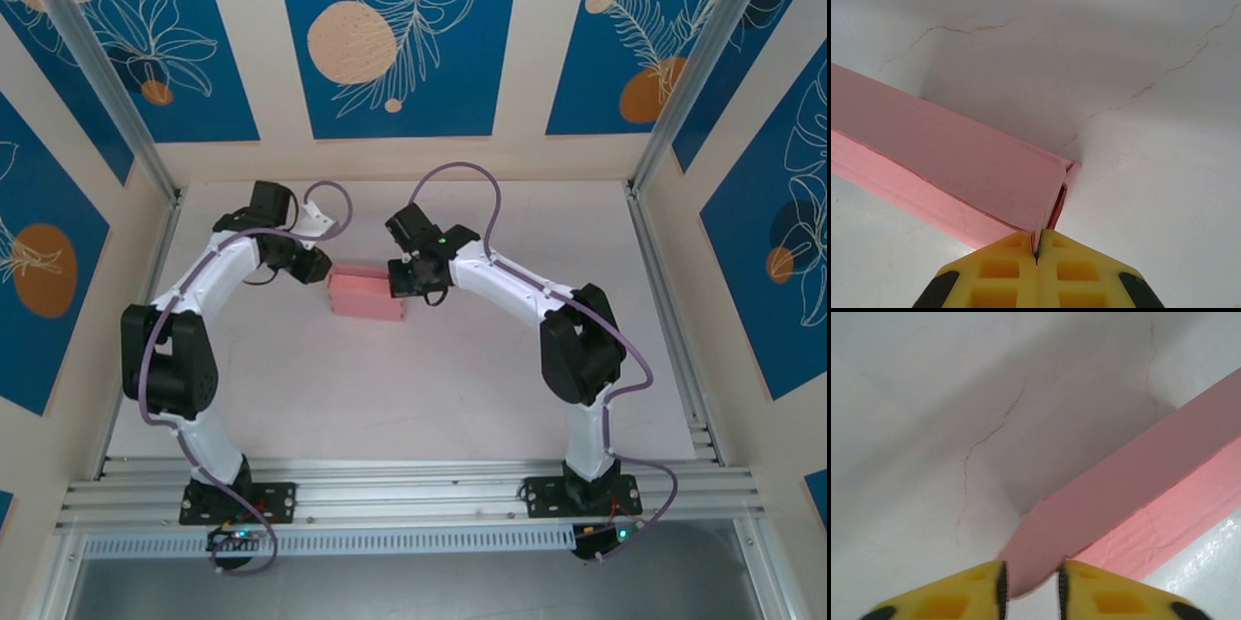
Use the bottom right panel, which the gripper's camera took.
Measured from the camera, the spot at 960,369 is 22.7 cm away.
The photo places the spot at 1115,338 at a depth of 24.1 cm.
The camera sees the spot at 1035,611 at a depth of 21.2 cm.
